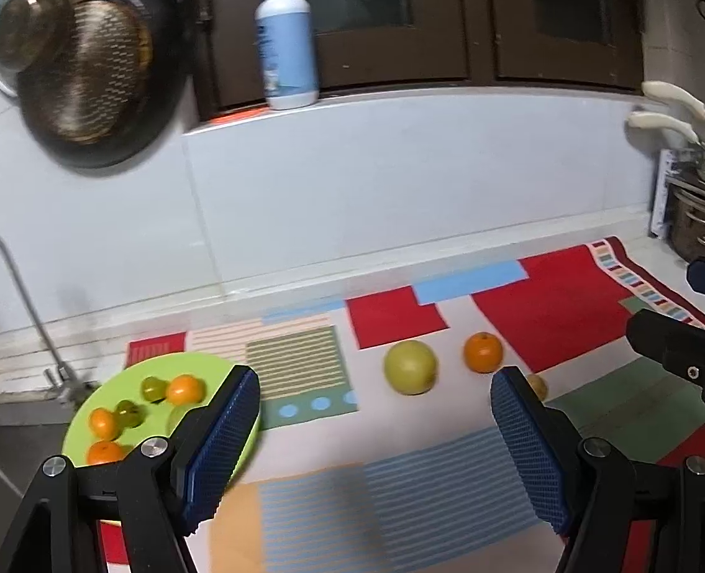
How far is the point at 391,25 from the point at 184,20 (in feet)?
0.861

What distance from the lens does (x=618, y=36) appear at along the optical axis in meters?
0.442

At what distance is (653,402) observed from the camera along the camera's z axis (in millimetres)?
265

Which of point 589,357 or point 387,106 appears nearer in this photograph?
point 589,357

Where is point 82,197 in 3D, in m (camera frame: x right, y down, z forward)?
(-0.328, -0.103, 0.369)

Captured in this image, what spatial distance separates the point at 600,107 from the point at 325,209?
436 mm

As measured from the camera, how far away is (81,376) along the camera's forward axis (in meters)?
0.415

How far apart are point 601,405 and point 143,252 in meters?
0.524

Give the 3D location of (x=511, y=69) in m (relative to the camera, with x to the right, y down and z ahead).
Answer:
(0.227, -0.314, 0.454)

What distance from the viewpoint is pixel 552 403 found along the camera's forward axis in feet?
0.989

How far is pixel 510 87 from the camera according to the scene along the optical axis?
0.458 m

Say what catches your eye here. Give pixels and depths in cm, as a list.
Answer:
- patterned mat (317,519): 24.2 cm

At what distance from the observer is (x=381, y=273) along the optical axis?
477 millimetres

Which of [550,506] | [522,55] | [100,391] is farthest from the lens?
[522,55]

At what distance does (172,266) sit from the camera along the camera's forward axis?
437 mm

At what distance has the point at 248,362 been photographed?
1.356 feet

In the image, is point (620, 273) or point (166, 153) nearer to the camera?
point (166, 153)
